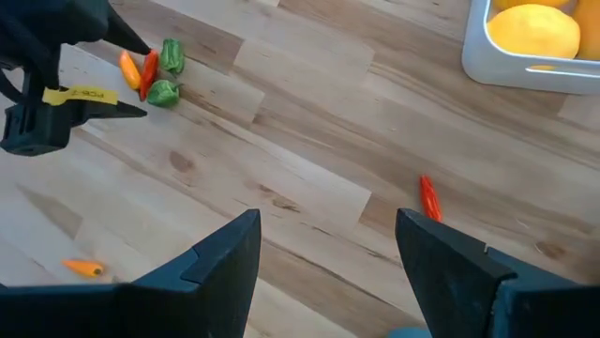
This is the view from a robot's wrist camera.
Input: Check whether the distance from the camera to the point at <568, 64> exceeds 0.31 m.
Output: no
Input: Check whether the distance from the camera to the point at <554, 133> exceeds 0.6 m.
Output: no
Input: Check whether the distance from the camera to the point at <559, 293> exceeds 0.07 m.
Output: no
Input: Check whether the distance from the camera to the point at <202, 23> exceeds 0.8 m.
Output: no
Input: Check whether the distance from the camera to the point at <70, 50> exceeds 0.19 m.
Output: yes
Input: Check whether the distance from the camera to the point at <534, 240> exceeds 0.7 m.
Output: no
Input: What's the camera's distance to the point at <10, 61>, in m? Tell me briefly.
Output: In camera coordinates, the point at <10, 61> has a depth of 0.220 m.
